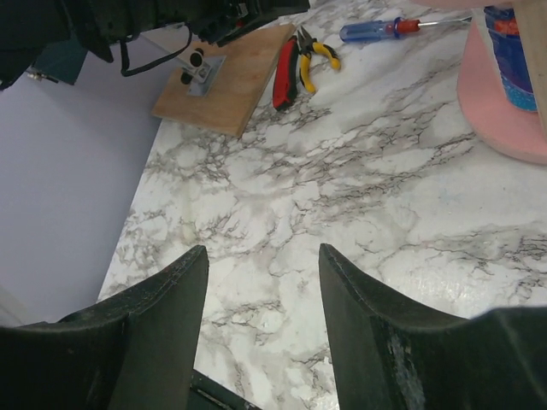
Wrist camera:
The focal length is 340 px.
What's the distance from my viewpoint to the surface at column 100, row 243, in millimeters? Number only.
808
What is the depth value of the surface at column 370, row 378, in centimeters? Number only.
6.6
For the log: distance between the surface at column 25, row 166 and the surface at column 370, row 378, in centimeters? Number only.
84.9
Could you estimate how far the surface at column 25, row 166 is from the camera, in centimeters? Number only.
70.3
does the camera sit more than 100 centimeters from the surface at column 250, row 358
No.
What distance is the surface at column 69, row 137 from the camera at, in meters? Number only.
0.762
